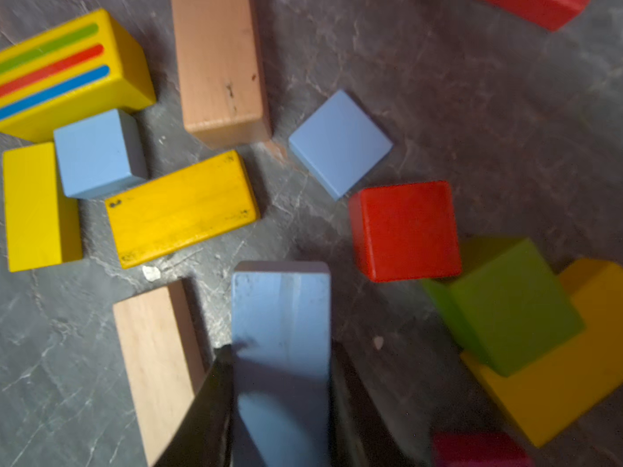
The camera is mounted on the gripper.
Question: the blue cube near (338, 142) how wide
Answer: 1.2 in

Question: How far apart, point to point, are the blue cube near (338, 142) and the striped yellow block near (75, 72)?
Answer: 4.1 in

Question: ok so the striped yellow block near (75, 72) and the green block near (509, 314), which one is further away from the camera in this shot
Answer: the striped yellow block

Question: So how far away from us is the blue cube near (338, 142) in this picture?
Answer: 4.6 in

